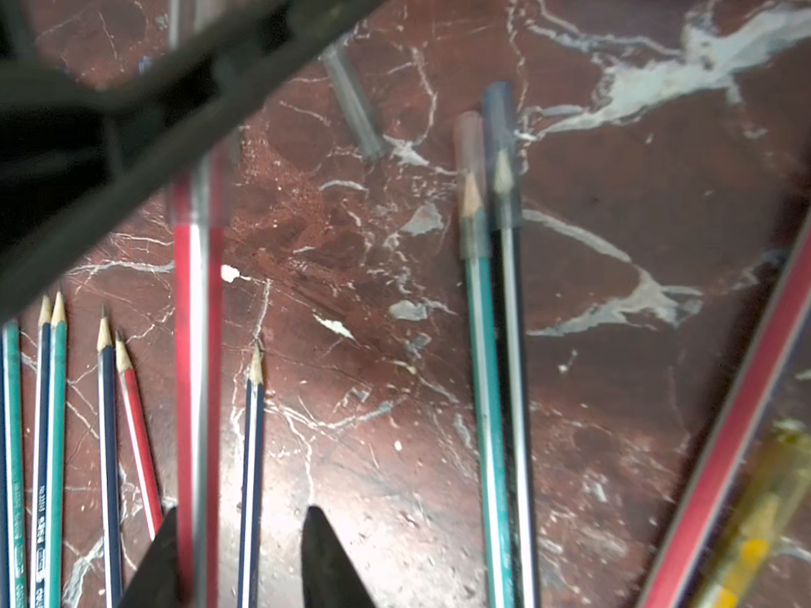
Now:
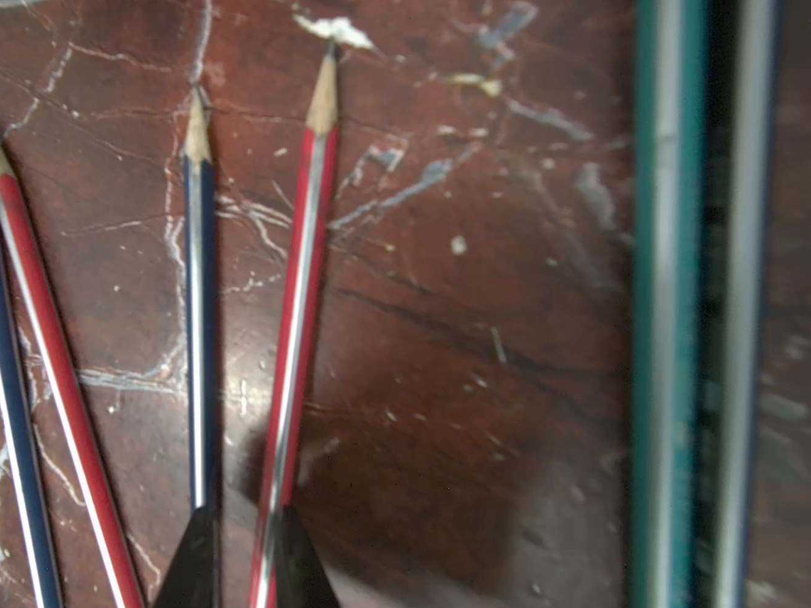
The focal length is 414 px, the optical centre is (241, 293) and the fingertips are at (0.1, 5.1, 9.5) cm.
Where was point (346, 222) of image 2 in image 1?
[338, 425]
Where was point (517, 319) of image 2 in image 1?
[428, 489]
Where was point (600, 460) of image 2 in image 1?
[474, 572]
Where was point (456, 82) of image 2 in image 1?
[395, 363]
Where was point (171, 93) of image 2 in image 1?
[241, 339]
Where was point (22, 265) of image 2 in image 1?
[133, 426]
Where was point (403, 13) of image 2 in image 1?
[368, 325]
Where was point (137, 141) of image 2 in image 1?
[217, 361]
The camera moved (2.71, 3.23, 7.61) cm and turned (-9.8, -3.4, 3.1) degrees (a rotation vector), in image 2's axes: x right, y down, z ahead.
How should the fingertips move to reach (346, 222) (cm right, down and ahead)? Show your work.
Same point in image 1: (338, 425)
Lens distortion: small, but non-square pixels can throw off triangulation
Depth ≈ 8.9 cm
Right of the camera = (x - centre x) * depth / focal length = (346 - 241) * 8.9 / 414 = 2.3 cm
Down from the camera = (y - centre y) * depth / focal length = (222 - 293) * 8.9 / 414 = -1.5 cm
From the fingertips = (right, down, depth) - fingertips = (2.3, -1.5, 8.9) - (0.1, 5.1, 9.5) = (2.2, -6.6, -0.6) cm
Between the fingers? no
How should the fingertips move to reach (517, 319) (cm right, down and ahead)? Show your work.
Same point in image 1: (428, 489)
Lens distortion: small, but non-square pixels can throw off triangulation
Depth ≈ 8.1 cm
Right of the camera = (x - centre x) * depth / focal length = (517 - 241) * 8.1 / 414 = 5.4 cm
Down from the camera = (y - centre y) * depth / focal length = (319 - 293) * 8.1 / 414 = 0.5 cm
From the fingertips = (right, down, depth) - fingertips = (5.4, 0.5, 8.1) - (0.1, 5.1, 9.5) = (5.3, -4.6, -1.4) cm
Between the fingers? no
